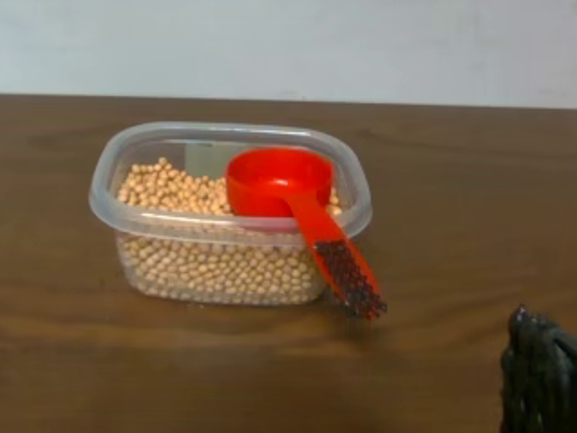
Q1. Say how far the spot at (447, 377) is from the red scoop seen at (295, 203). (Unit: centimeters)
A1. 12.3 cm

Q2. What distance is the spot at (541, 22) from the camera at in centimeters?
A2. 61.4 cm

Q3. Tell me how far into the scene the red scoop seen at (295, 203) sits, measured from the camera. (Unit: centimeters)
A3. 31.7 cm

Q4. Work out how far the spot at (435, 381) is from the spot at (366, 232). (Unit: centimeters)
A4. 13.2 cm

Q5. Which of the spot at (435, 381) and the spot at (527, 424) is at the greater distance from the camera?
A5. The spot at (435, 381)

Q6. In three-dimensional space, how far apart are the spot at (527, 424) and the spot at (286, 357) in centimeters?
A6. 24.5 cm

